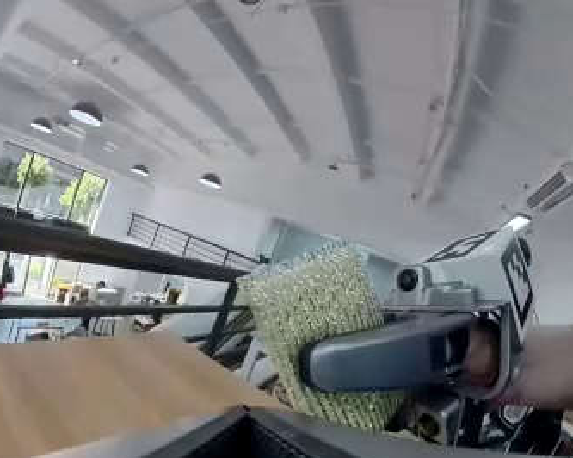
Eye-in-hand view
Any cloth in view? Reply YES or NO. YES.
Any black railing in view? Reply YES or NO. YES.
